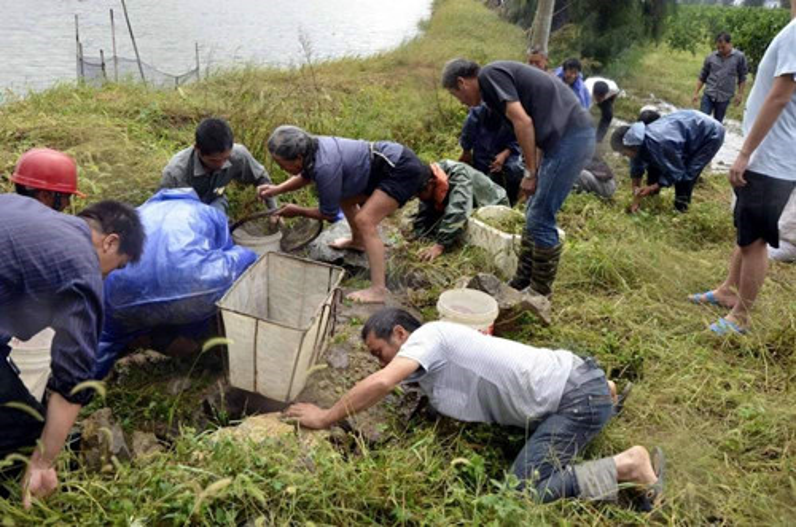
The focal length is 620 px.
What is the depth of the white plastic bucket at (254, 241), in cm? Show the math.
Endpoints: (233, 238), (280, 242)
Physical size ≈ 33.0 cm
Apparent size = √((280 - 233)² + (242 - 238)²) = 47 px
Depth = focal length × physical size / apparent size = 620 × 33.0 / 47 = 435.3 cm
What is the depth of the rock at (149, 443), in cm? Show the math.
Endpoints: (130, 447), (163, 447)
Physical size ≈ 14.2 cm
Apparent size = 163 - 130 = 33 px
Depth = focal length × physical size / apparent size = 620 × 14.2 / 33 = 266.8 cm
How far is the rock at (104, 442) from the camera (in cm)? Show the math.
Endpoints: (91, 413), (110, 464)
Physical size ≈ 21.3 cm
Apparent size = √((110 - 91)² + (464 - 413)²) = 54 px
Depth = focal length × physical size / apparent size = 620 × 21.3 / 54 = 244.6 cm
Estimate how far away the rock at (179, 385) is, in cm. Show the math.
Endpoints: (166, 390), (191, 381)
Physical size ≈ 14.1 cm
Apparent size = √((191 - 166)² + (390 - 381)²) = 27 px
Depth = focal length × physical size / apparent size = 620 × 14.1 / 27 = 323.8 cm
